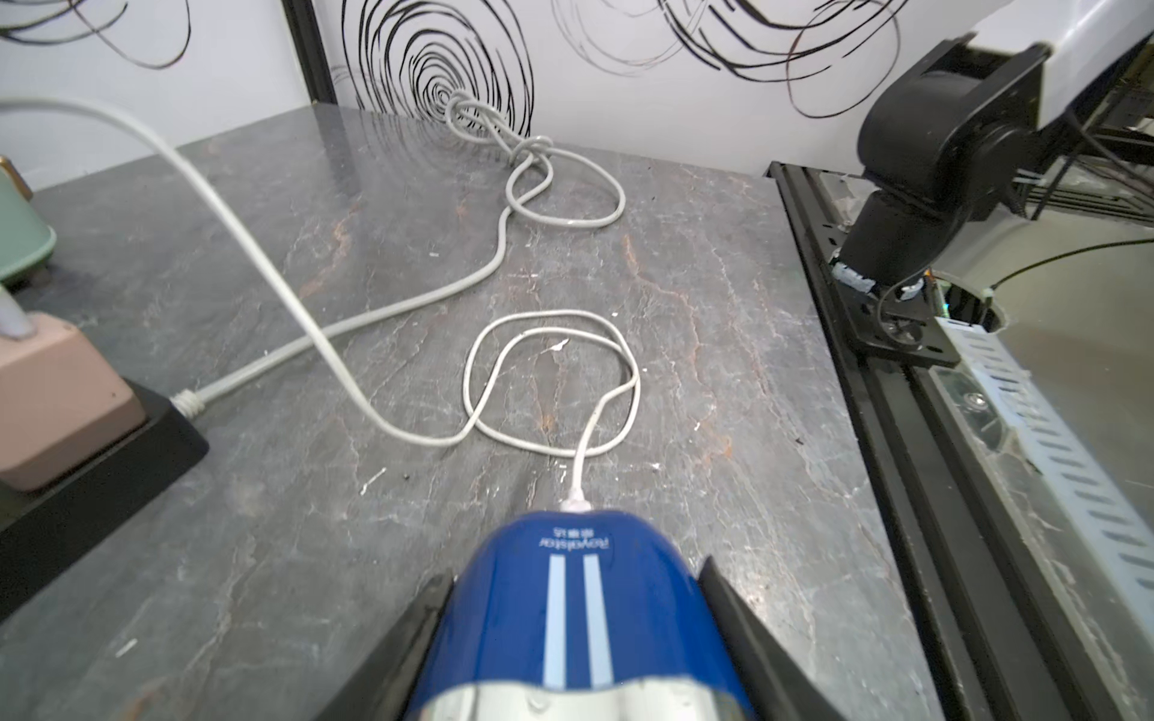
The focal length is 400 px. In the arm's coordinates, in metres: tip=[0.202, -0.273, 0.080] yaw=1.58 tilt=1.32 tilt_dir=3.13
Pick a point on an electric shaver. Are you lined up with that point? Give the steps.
Electric shaver: at (574, 611)
Going straight down, the gripper lands at: (574, 592)
Gap right in the picture ≈ -0.002 m
Gap up in the picture ≈ -0.012 m
Picture right, in the arm's axes = (cos(yaw), sin(yaw)) = (cos(1.58), sin(1.58)) = (-0.009, 1.000)
Picture up, in the arm's axes = (-sin(yaw), cos(yaw)) = (-1.000, -0.009)
Move = gap right × picture right + gap up × picture up = -0.002 × (-0.009, 1.000) + (-0.012) × (-1.000, -0.009) = (0.012, -0.002) m
New position = tip + move = (0.202, -0.273) + (0.012, -0.002) = (0.214, -0.275) m
Distance to move = √(0.012² + (-0.002)²) = 0.012 m
Lined up (within 0.02 m)? 0.012 < 0.02, so yes
